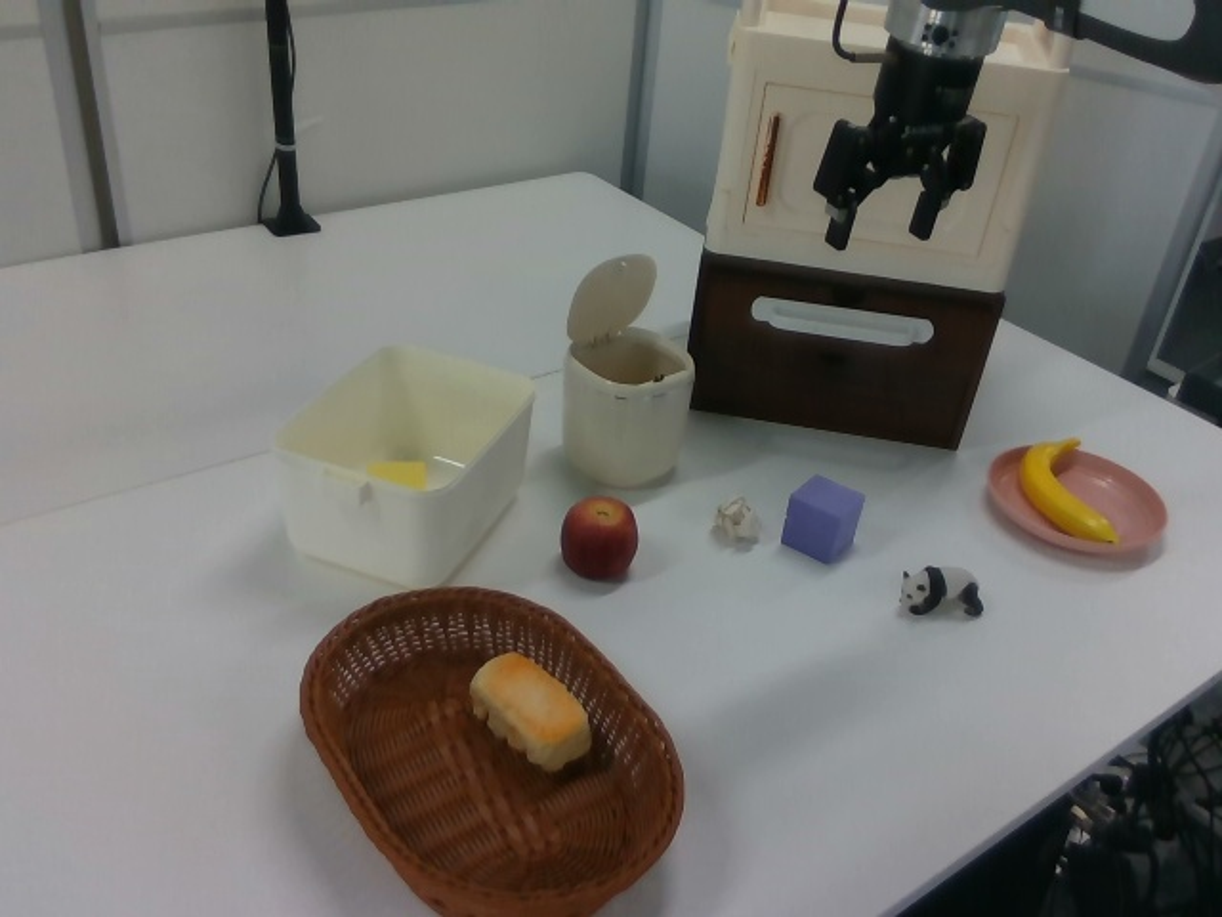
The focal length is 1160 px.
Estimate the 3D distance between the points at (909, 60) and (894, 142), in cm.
6.6
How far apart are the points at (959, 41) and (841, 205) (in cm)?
15.1
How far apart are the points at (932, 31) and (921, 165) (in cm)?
12.3
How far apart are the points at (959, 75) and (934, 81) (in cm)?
1.9
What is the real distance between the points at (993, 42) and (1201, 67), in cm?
26.5
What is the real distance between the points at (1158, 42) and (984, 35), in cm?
23.6
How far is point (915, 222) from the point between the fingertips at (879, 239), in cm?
4.5
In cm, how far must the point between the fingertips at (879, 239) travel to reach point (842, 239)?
5.0
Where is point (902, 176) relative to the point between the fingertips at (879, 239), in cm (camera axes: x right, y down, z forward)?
0.8, -4.3, -4.7
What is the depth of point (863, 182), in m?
0.936
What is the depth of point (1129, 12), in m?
0.642
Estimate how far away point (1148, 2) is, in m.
0.633
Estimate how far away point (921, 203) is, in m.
1.005
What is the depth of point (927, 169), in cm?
95.7
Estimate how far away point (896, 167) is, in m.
0.932
